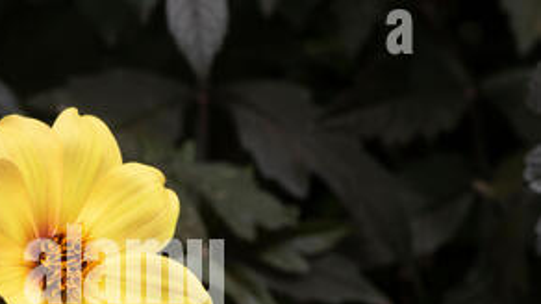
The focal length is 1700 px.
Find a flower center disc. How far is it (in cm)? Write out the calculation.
Location: (63, 267)
Endpoints: (62, 301), (65, 234)
Size in pixels = √((65 - 62)² + (301 - 234)²) = 67 px
True size ≈ 1.8 cm
Depth = focal length × true size / size in pixels = 1700 × 1.8 / 67 = 45.7 cm
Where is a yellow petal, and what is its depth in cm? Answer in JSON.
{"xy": [156, 295], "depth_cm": 44.3}
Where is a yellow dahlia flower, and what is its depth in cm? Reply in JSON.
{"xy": [82, 256], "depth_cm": 45.3}
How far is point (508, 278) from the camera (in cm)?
64.9
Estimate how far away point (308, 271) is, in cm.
64.3
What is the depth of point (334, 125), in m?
0.675
